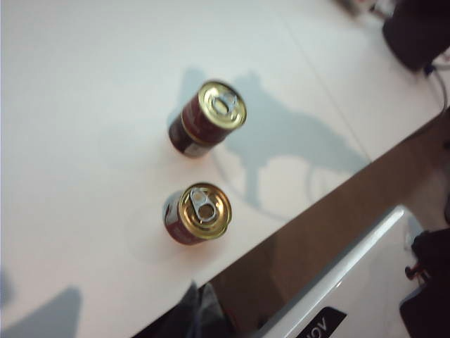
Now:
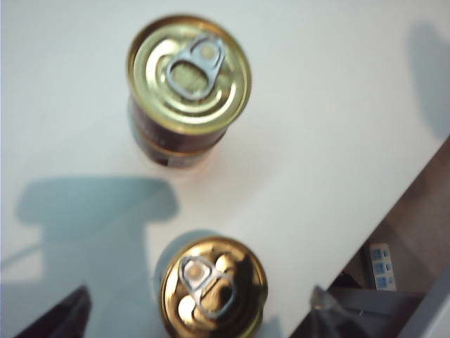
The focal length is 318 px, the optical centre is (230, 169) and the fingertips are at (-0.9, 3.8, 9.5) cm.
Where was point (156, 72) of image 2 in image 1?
[208, 99]
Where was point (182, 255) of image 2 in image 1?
[193, 187]
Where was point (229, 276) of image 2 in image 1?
[213, 205]
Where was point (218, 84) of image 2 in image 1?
[232, 112]
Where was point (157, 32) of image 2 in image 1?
[210, 84]
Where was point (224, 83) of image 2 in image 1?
[234, 112]
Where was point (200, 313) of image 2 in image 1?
[196, 218]
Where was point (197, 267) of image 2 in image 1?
[199, 195]
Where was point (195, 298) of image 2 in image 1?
[195, 209]
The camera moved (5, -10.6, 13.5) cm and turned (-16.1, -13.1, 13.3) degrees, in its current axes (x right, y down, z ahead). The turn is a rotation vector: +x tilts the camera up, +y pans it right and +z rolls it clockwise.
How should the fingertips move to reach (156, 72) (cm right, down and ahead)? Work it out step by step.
Same point in image 1: (208, 99)
Lens distortion: small
With the camera's turn undone = (208, 99) rotated by (16.1, 13.1, -13.3) degrees = (254, -5)
Disparity in x = 254 − 156 = 98 px
Pixels from centre = 254 − 230 = 24 px
Depth = (focal length × move right − pixels from centre × move ahead) ÷ disparity = (318 × 5 − 24 × 13.5) ÷ 98 = (1590 − 324) ÷ 98 = 1266 ÷ 98 = 12.9 cm
Right of the camera = (x − centre x) × depth ÷ focal length = (156 − 230) × 12.9 ÷ 318 = -3.0 cm
Down from the camera = (y − centre y) × depth ÷ focal length = (72 − 169) × 12.9 ÷ 318 = -3.9 cm
Offset = (right, down, depth) − fingertips = (-3.0, -3.9, 12.9) − (-0.9, 3.8, 9.5) = (-2.1, -7.7, 3.4) cm
Between the fingers? no
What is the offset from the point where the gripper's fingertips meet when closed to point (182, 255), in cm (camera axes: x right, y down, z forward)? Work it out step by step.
Same point in image 1: (193, 187)
Lens distortion: small
With the camera's turn undone = (193, 187) rotated by (16.1, 13.1, -13.3) degrees = (260, 97)
Disparity in y = 97 − 255 = -158 px
Pixels from centre = 97 − 169 = -72 px
Depth = (focal length × move down − pixels from centre × move ahead) ÷ disparity = (318 × (-10.6) − (-72) × 13.5) ÷ (-158) = (-3370.8 − (-972)) ÷ (-158) = -2398.8 ÷ (-158) = 15.2 cm
Right of the camera = (x − centre x) × depth ÷ focal length = (182 − 230) × 15.2 ÷ 318 = -2.3 cm
Down from the camera = (y − centre y) × depth ÷ focal length = (255 − 169) × 15.2 ÷ 318 = 4.1 cm
Offset = (right, down, depth) − fingertips = (-2.3, 4.1, 15.2) − (-0.9, 3.8, 9.5) = (-1.4, 0.3, 5.7) cm
Between the fingers? no
